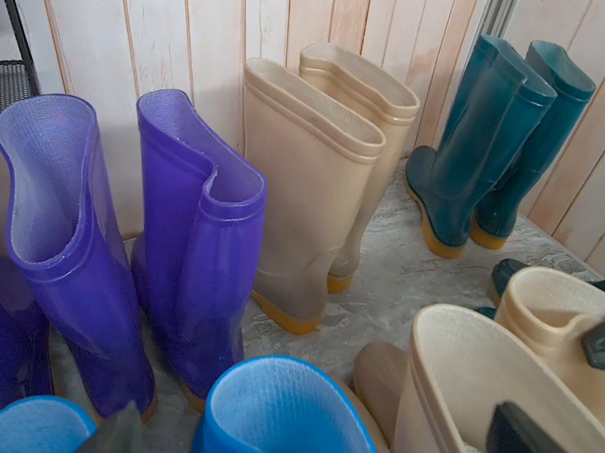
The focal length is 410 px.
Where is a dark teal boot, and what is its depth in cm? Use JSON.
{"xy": [506, 96], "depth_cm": 47.4}
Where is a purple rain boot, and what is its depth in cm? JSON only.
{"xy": [197, 246], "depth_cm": 27.2}
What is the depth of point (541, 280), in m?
0.228
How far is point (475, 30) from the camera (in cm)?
75.6
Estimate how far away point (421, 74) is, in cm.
74.0
